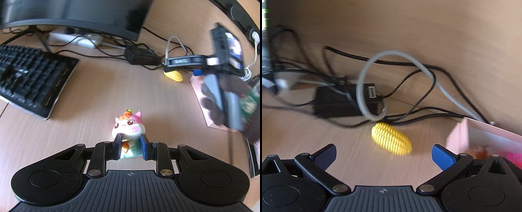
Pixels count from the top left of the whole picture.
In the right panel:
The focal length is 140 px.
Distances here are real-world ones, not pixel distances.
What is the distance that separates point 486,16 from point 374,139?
0.785 ft

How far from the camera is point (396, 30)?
20.1 centimetres

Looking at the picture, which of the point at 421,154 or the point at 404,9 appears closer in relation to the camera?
the point at 404,9

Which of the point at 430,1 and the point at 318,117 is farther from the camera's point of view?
the point at 318,117

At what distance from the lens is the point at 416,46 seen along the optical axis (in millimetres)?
209

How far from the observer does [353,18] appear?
0.205 metres

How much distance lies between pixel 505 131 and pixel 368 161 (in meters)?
0.216

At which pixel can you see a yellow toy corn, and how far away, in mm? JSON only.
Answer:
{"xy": [391, 139], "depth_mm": 204}

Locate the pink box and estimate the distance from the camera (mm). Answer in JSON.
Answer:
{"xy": [498, 141], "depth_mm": 189}

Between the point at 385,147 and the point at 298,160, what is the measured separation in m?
0.148

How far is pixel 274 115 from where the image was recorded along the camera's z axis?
0.221 metres

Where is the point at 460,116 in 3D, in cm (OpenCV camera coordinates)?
(12.6, 1.8, 25.0)

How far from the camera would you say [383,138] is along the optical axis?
0.205 metres

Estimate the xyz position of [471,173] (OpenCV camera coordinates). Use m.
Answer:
(0.051, 0.042, 0.077)

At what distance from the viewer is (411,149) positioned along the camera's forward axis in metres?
0.209

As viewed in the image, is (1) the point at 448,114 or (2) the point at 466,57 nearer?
(2) the point at 466,57

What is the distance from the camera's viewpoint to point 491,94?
0.209 m

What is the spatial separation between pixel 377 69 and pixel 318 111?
126 mm

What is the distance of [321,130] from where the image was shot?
8.64 inches
